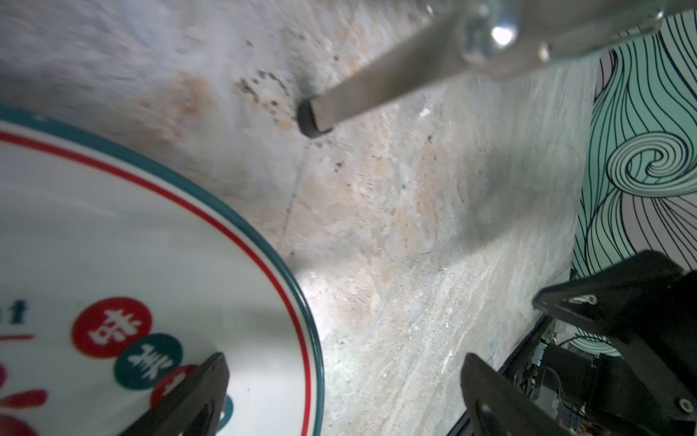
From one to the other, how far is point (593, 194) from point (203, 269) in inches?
29.64

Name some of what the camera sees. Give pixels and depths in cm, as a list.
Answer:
- green-rimmed plate (151, 264): 7.7 cm

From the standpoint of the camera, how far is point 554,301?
0.165 m

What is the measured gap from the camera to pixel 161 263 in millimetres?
78

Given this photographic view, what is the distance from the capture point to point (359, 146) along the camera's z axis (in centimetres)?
13.4

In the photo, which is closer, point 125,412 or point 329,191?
point 125,412

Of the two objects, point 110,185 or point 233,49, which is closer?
point 110,185

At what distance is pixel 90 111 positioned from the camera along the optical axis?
71 millimetres

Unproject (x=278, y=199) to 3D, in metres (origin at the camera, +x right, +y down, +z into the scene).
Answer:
(-0.029, -0.010, 0.109)

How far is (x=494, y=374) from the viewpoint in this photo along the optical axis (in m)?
0.080

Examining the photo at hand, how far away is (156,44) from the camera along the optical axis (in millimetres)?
78

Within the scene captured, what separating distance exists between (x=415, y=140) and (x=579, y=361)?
1.381 feet

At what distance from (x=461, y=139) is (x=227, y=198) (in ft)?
0.593

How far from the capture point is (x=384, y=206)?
15.1cm

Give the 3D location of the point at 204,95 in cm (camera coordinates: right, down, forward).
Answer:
(-5.0, -4.3, 8.8)

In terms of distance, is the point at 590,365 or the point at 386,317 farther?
the point at 590,365

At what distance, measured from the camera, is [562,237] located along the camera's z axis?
0.447 meters

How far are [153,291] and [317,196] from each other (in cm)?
7.3
